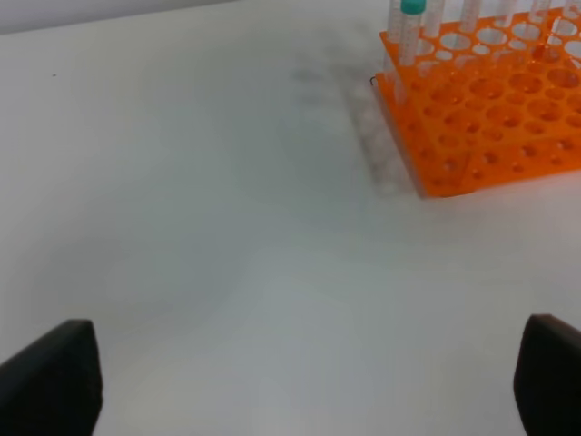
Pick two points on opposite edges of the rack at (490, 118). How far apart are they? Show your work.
Real span ≈ 14.5 cm
Opposite edges: (475, 30), (497, 185)
Span in the image = √((497 - 475)² + (185 - 30)²) = 157 px
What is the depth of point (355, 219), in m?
0.452
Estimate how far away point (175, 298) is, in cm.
40.9
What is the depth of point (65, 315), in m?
0.400
